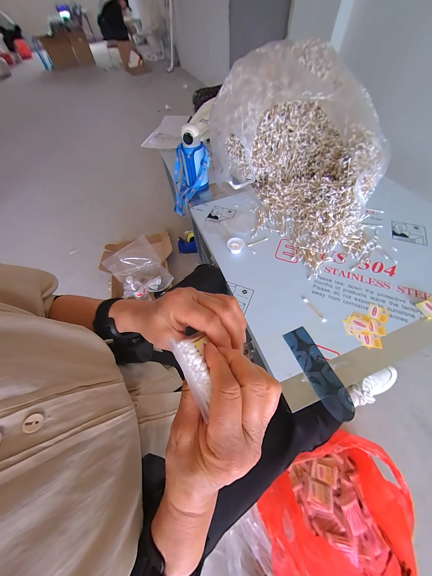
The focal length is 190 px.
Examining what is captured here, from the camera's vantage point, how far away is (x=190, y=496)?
14.3 centimetres

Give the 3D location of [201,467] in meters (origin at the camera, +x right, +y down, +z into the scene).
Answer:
(-0.011, 0.126, 0.132)

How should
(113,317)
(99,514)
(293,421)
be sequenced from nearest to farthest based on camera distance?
1. (99,514)
2. (113,317)
3. (293,421)

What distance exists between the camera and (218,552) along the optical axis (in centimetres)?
55.0

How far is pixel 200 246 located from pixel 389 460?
102.9cm

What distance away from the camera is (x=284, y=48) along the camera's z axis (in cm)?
58.4

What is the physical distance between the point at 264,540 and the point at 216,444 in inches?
26.45

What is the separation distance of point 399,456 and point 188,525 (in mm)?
947

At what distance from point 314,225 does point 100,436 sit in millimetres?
699

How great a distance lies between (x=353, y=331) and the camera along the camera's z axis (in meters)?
0.454

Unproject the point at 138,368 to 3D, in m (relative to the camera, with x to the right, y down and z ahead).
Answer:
(-0.124, 0.128, 0.297)

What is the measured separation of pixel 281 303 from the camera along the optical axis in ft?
1.660

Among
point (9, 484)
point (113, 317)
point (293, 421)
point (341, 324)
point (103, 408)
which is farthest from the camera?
point (341, 324)

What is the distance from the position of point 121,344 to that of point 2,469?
16.4 cm

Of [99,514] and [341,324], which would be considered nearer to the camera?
[99,514]

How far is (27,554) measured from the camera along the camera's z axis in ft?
0.345

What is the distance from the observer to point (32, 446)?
0.429 ft

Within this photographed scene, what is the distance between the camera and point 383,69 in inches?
39.03

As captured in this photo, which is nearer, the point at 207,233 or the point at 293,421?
the point at 293,421

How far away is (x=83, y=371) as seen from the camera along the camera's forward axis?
0.616 feet

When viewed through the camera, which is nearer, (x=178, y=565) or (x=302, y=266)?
(x=178, y=565)

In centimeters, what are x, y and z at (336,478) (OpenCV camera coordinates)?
(38.3, 60.8, 59.7)

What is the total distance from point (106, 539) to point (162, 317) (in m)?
0.161
